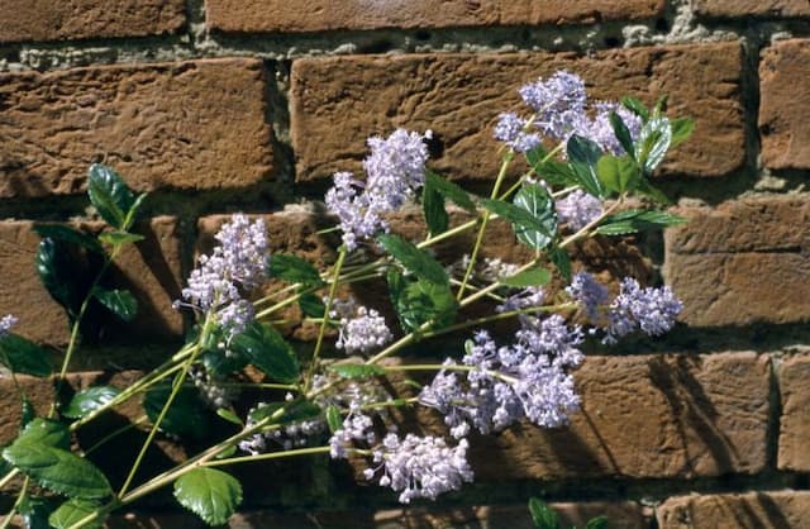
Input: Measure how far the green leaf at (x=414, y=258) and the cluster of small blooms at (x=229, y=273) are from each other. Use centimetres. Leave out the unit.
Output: 8.3
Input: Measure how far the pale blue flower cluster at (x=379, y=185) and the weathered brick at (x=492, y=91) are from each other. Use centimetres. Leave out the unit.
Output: 10.0
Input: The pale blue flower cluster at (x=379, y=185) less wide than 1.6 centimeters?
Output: nope
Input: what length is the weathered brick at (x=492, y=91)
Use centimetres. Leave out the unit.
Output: 21.5
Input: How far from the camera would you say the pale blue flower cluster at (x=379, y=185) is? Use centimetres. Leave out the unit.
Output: 83.2
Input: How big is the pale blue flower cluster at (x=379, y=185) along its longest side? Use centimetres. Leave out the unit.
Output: 5.9
